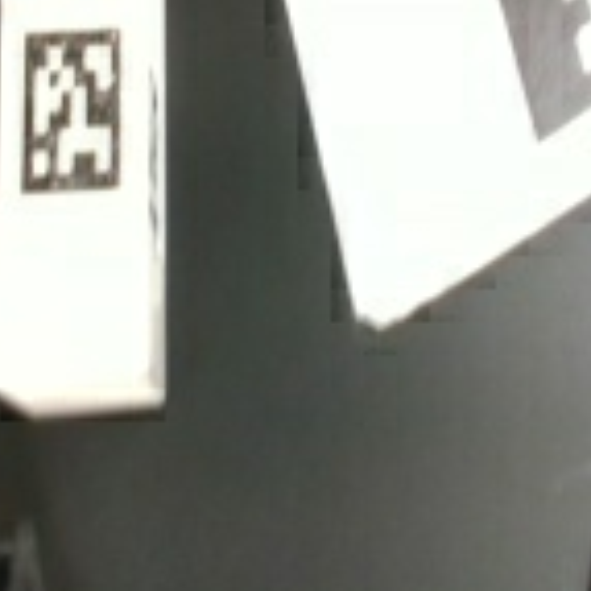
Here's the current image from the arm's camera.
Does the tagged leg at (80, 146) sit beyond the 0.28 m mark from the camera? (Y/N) N
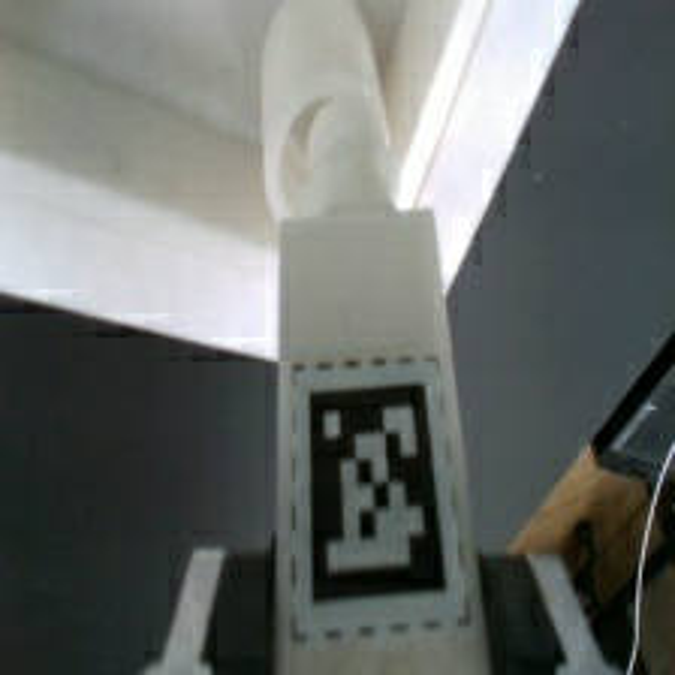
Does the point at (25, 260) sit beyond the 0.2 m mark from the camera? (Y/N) N
